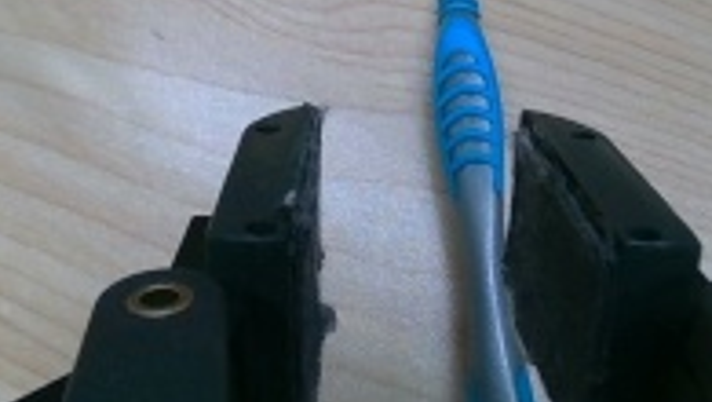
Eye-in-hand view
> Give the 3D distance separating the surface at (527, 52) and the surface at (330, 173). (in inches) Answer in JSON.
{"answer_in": 2.0}
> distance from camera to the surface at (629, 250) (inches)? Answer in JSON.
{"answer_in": 2.8}
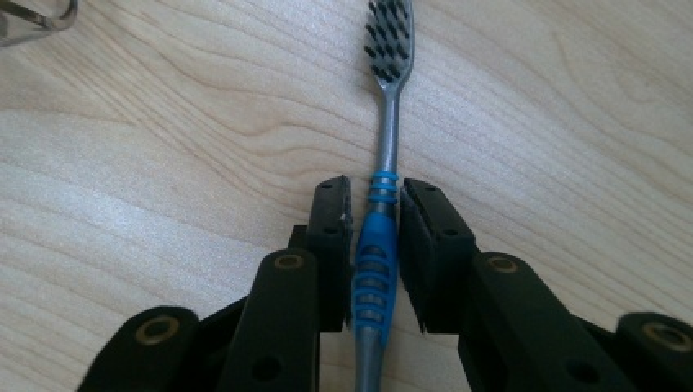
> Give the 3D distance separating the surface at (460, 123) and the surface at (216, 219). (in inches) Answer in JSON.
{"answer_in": 3.3}
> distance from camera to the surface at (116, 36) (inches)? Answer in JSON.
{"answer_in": 4.2}
